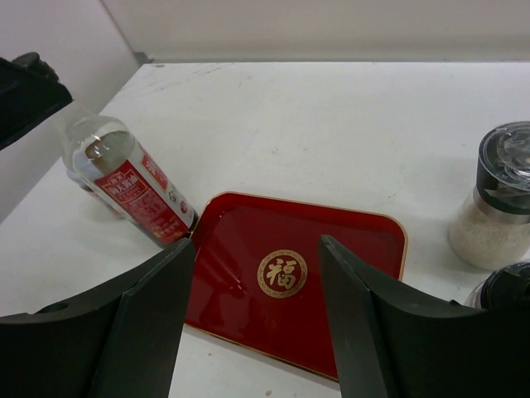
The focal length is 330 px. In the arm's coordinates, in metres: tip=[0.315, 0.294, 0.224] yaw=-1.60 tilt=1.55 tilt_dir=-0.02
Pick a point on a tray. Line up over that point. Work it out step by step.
Tray: pixel (291, 274)
Spot straight below the gripper: (321, 352)
Error right in the picture: about -0.023 m
Error up in the picture: about 0.078 m
Picture right, in the arm's axes = (cos(yaw), sin(yaw)) = (cos(-1.60), sin(-1.60)) = (-0.029, -1.000)
Picture up, in the arm's axes = (-sin(yaw), cos(yaw)) = (1.000, -0.029)
Move = error right * picture right + error up * picture up = -0.023 * (-0.029, -1.000) + 0.078 * (1.000, -0.029) = (0.079, 0.021) m
Goal = tip + move = (0.315, 0.294) + (0.079, 0.021) = (0.394, 0.315) m
Length of the move = sqrt(0.079^2 + 0.021^2) = 0.082 m
Lined up before moving (within 0.02 m)? 0.082 >= 0.02, so no
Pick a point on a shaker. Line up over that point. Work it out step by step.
Shaker: pixel (502, 199)
Spot straight below the gripper: (321, 352)
Error right in the picture: about 0.150 m
Error up in the picture: about 0.063 m
Picture right, in the arm's axes = (cos(yaw), sin(yaw)) = (cos(-1.60), sin(-1.60)) = (-0.029, -1.000)
Picture up, in the arm's axes = (-sin(yaw), cos(yaw)) = (1.000, -0.029)
Move = error right * picture right + error up * picture up = 0.150 * (-0.029, -1.000) + 0.063 * (1.000, -0.029) = (0.059, -0.152) m
Goal = tip + move = (0.315, 0.294) + (0.059, -0.152) = (0.374, 0.142) m
Length of the move = sqrt(0.059^2 + (-0.152)^2) = 0.163 m
Lined up before moving (within 0.02 m)? 0.163 >= 0.02, so no
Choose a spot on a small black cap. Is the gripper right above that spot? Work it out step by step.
Small black cap: pixel (507, 290)
Spot straight below the gripper: (321, 352)
Error right in the picture: about 0.126 m
Error up in the picture: about -0.001 m
Picture right, in the arm's axes = (cos(yaw), sin(yaw)) = (cos(-1.60), sin(-1.60)) = (-0.029, -1.000)
Picture up, in the arm's axes = (-sin(yaw), cos(yaw)) = (1.000, -0.029)
Move = error right * picture right + error up * picture up = 0.126 * (-0.029, -1.000) + (-0.001) * (1.000, -0.029) = (-0.005, -0.126) m
Goal = tip + move = (0.315, 0.294) + (-0.005, -0.126) = (0.310, 0.168) m
Length of the move = sqrt((-0.005)^2 + (-0.126)^2) = 0.126 m
Lined up (within 0.02 m)? 0.126 >= 0.02, so no
